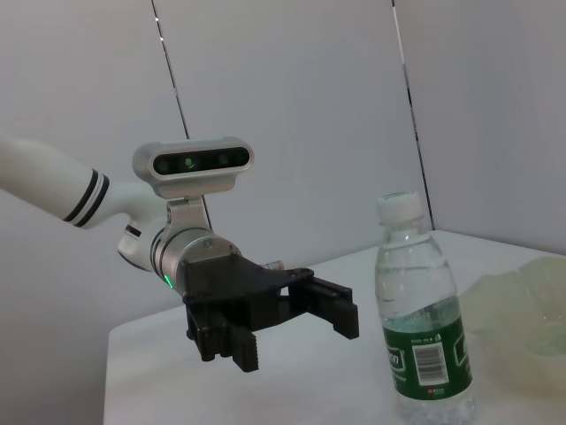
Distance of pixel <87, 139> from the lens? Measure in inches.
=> The depth is 32.5 in.
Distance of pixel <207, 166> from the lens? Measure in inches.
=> The depth is 15.9 in.
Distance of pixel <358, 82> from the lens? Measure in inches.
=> The depth is 36.9 in.
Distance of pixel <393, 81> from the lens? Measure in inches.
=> The depth is 37.6 in.
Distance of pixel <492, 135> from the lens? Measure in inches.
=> The depth is 31.6 in.
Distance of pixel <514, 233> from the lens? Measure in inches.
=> The depth is 32.3 in.
